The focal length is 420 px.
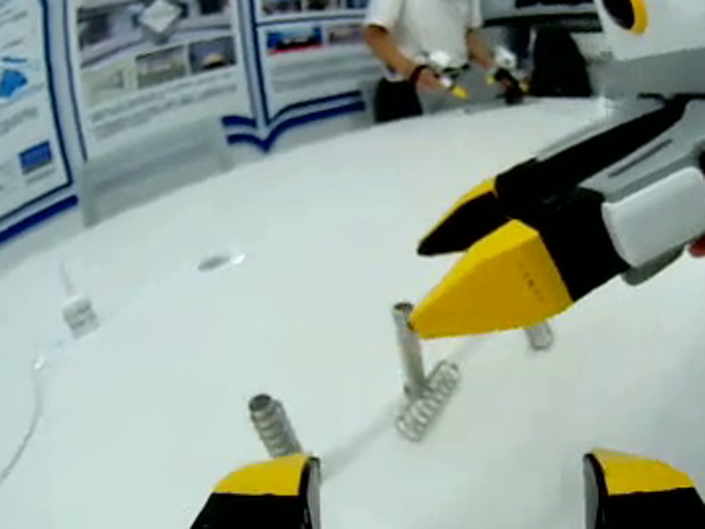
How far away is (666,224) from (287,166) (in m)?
0.889

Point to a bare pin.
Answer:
(409, 342)

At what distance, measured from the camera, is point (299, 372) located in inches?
10.72

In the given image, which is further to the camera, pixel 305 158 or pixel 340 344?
pixel 305 158

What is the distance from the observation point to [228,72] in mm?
2025

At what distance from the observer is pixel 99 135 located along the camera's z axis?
5.606 feet

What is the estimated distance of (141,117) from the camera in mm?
1816

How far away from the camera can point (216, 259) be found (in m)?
0.490

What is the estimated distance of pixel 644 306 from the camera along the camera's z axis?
0.803 feet

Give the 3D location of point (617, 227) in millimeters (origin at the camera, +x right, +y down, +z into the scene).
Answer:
(69, -10, 94)

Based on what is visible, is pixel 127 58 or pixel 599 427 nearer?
pixel 599 427

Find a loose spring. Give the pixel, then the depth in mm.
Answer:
(425, 405), 218 mm

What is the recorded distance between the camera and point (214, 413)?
249 millimetres

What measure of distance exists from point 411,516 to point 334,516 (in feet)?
0.118

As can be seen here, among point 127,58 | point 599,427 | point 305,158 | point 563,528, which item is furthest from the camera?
point 127,58

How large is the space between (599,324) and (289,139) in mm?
2329

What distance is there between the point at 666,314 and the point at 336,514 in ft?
0.812

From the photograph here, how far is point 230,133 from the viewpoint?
2.145m

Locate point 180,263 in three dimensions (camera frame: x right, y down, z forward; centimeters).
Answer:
(-22.0, -0.1, 50.3)

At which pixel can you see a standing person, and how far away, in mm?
(425, 12), 1306 mm
